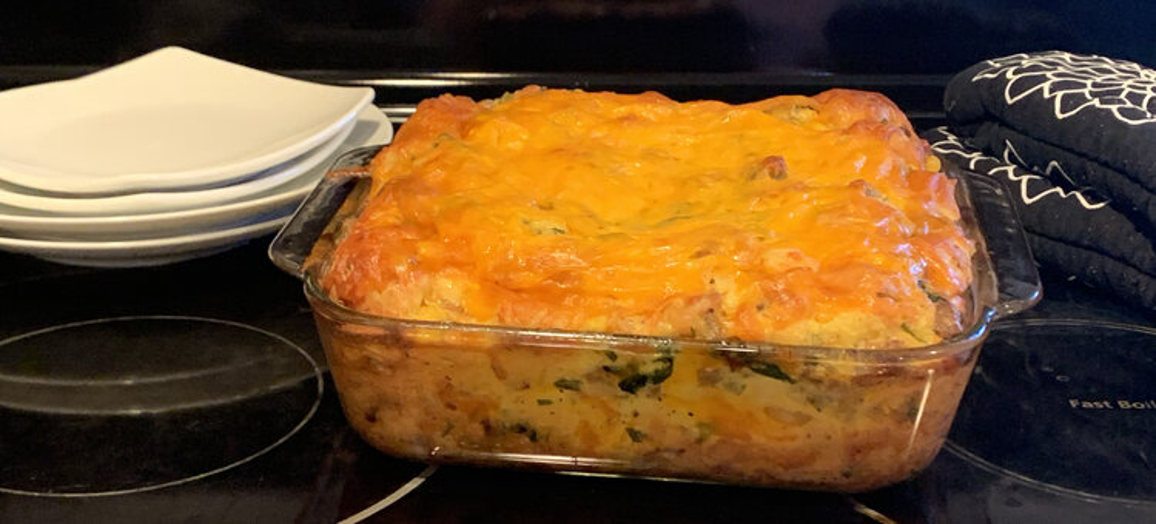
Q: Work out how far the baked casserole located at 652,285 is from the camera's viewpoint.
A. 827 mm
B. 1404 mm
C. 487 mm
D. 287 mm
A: C
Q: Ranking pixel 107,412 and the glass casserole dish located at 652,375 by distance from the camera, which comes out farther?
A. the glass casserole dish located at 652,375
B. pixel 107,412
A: B
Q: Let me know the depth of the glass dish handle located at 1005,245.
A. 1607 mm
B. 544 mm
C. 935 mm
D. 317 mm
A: B
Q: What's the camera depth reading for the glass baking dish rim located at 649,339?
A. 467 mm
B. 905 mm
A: A
